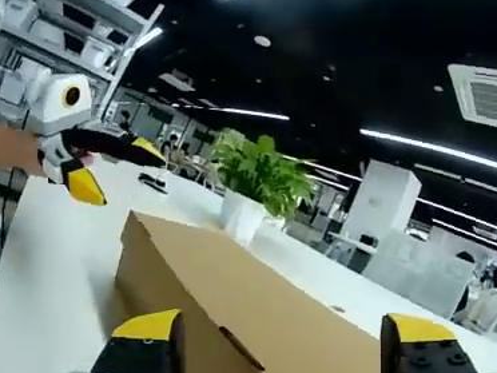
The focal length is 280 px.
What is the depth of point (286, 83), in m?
4.146
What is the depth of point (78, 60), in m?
1.541
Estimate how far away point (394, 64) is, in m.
2.607
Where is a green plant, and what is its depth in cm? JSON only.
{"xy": [253, 170], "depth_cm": 84.1}
